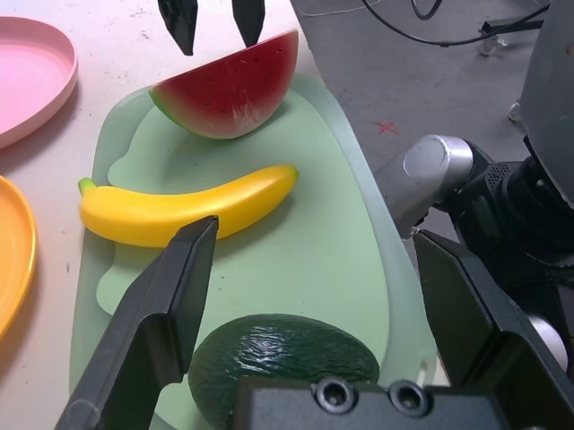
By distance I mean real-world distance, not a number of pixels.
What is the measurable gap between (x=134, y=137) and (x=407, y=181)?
365 mm

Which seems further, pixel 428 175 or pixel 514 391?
pixel 428 175

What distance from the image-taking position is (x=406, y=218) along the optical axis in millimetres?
535

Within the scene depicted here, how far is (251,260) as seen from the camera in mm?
232

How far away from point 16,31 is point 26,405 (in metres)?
0.36

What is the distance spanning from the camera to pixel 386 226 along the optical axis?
0.25 metres

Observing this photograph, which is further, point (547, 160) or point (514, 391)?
point (547, 160)

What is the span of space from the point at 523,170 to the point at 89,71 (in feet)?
1.44

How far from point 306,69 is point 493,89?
1531 mm

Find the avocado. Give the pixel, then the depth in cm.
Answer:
(277, 359), 13.7 cm

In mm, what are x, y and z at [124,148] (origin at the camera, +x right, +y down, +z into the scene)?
(-133, -57, 290)

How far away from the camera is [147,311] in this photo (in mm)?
77

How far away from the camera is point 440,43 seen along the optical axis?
1.73 metres

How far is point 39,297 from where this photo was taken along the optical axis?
0.701ft

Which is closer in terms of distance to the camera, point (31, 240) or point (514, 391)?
point (514, 391)

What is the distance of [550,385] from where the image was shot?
67 mm

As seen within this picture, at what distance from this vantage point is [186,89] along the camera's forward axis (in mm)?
240

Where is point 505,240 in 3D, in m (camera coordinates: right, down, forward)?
(0.215, 0.023, 0.345)
